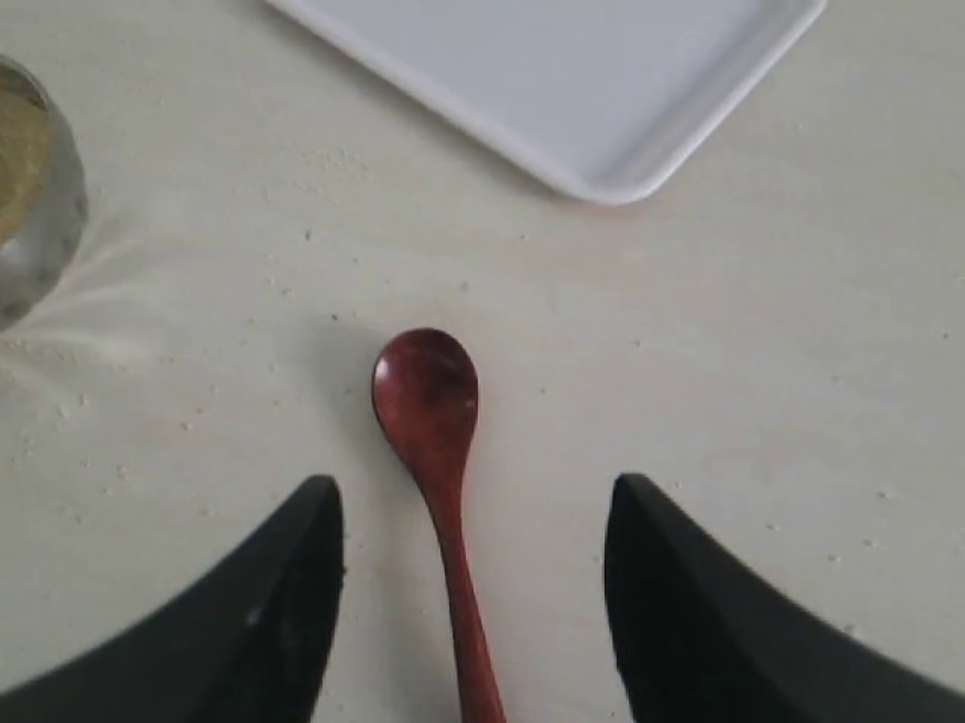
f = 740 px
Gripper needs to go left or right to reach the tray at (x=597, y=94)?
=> Right, judging by the image.
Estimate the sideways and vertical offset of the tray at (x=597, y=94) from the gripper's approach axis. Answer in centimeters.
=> The gripper should go 6.1 centimeters to the right and 5.3 centimeters up.
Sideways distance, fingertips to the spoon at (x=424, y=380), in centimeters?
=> Approximately 1.8 centimeters to the left.
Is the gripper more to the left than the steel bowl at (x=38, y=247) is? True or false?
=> False.
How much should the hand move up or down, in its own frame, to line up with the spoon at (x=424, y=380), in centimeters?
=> It's 4.3 centimeters down.
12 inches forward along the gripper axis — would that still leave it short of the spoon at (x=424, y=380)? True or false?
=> False.
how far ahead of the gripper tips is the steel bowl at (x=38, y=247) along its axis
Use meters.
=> The steel bowl at (x=38, y=247): 0.169 meters.
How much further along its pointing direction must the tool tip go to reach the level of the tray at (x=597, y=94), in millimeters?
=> Looks like 274 millimeters.
